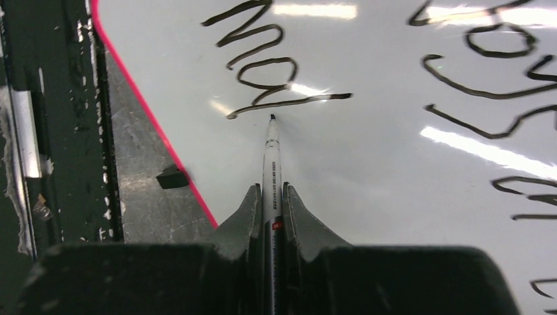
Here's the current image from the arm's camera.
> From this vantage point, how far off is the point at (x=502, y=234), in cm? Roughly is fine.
17 cm
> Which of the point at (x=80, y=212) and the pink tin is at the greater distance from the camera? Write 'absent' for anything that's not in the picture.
absent
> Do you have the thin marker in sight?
yes
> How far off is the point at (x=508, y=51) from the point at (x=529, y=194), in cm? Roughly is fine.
8 cm
